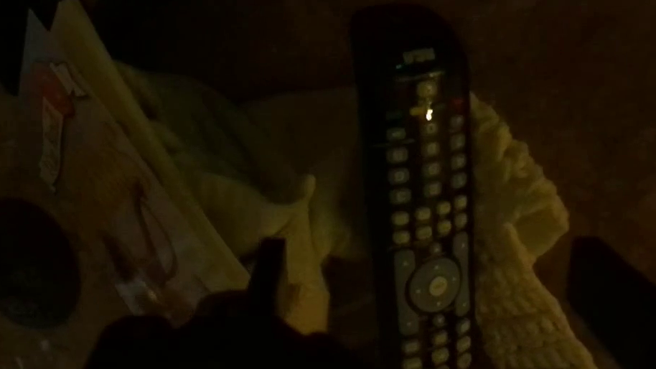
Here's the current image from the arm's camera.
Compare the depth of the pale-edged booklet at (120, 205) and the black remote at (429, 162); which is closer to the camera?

That would be the black remote.

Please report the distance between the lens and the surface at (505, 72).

It's 9.2 in away.

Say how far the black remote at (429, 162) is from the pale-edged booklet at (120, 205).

Roughly 5.6 in in a straight line.

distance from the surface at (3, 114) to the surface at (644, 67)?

About 14.2 in.

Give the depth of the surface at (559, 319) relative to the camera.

Approximately 9.4 in.

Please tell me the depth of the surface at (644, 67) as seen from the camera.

The camera is 8.5 in from the surface at (644, 67).

